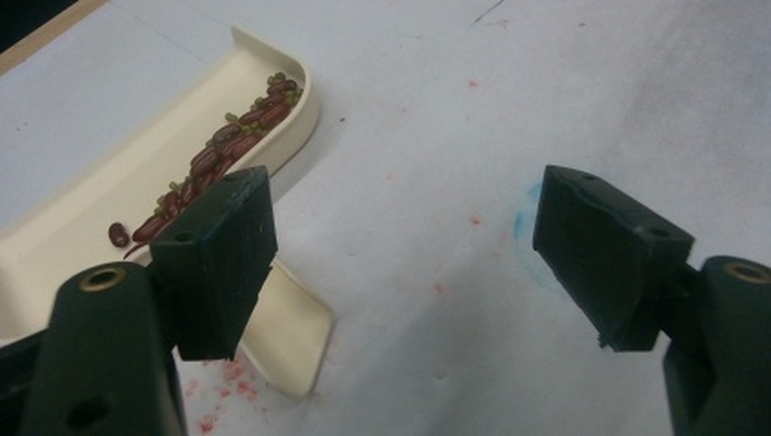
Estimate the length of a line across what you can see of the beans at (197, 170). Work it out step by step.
Actual size ≈ 11.5 cm
Opposite edges: (115, 245), (294, 82)
Apparent size = √((294 - 115)² + (245 - 82)²) = 242 px
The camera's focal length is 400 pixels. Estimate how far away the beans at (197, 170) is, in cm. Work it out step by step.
Distance = focal length × actual size / apparent size = 400 × 11.5 / 242 = 19.0 cm
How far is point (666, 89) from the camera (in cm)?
15.8
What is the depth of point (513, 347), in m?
0.125
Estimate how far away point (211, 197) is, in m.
0.093
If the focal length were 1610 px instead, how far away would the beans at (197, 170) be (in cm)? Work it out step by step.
Distance = focal length × actual size / apparent size = 1610 × 11.5 / 242 = 76.5 cm
